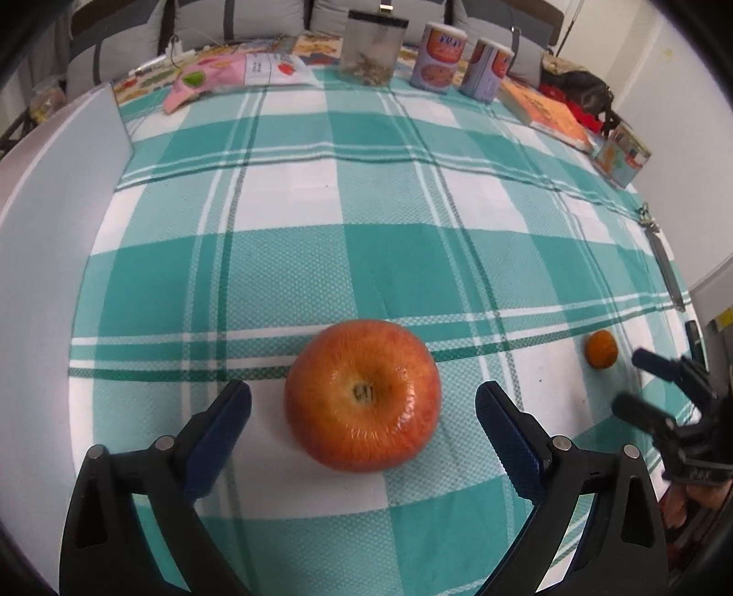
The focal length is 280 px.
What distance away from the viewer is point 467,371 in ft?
0.517

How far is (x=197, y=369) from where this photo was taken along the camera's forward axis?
0.135m

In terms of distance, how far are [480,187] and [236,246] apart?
221 millimetres

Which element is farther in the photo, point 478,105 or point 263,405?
point 478,105

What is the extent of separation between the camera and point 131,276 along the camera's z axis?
5.91 inches

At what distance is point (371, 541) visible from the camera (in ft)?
0.356

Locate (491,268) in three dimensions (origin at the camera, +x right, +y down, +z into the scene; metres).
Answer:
(0.097, -0.026, 0.195)

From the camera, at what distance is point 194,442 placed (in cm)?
6.5

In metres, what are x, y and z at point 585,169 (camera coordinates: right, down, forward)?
(0.395, -0.239, 0.343)

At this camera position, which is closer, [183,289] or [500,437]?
[500,437]

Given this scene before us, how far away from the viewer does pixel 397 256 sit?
7.33 inches

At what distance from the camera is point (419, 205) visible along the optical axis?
21.1cm

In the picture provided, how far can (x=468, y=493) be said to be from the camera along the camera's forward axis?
0.410 ft

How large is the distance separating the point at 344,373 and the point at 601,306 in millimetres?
264

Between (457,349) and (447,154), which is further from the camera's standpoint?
(447,154)

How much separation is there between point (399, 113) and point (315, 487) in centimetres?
36.6

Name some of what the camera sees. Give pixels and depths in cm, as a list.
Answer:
- green-checked bed (321, 256): 17.7 cm
- apple (363, 394): 9.4 cm

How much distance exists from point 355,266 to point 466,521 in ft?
0.560
